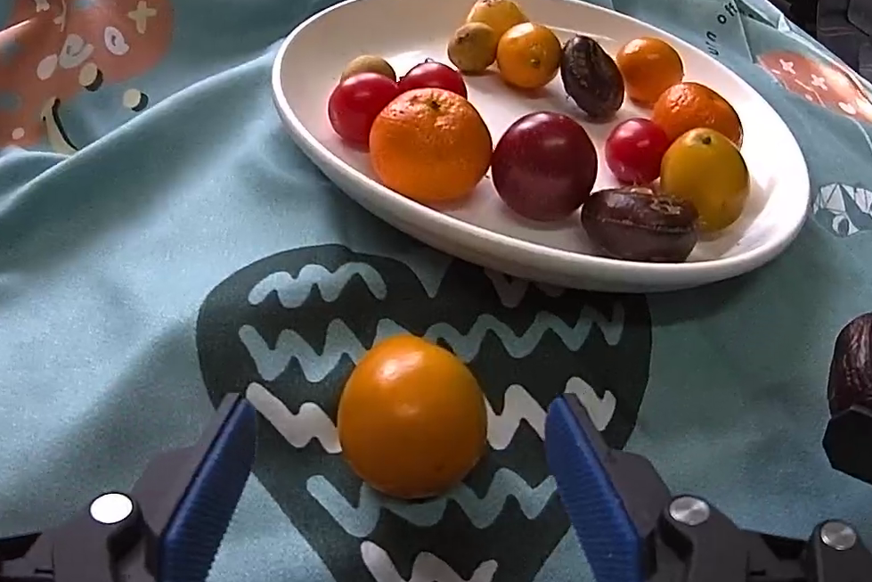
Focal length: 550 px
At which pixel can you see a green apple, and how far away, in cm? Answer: I'd need a view that shows the green apple, and this one doesn't.
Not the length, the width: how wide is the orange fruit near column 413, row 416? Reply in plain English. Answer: 3.8 cm wide.
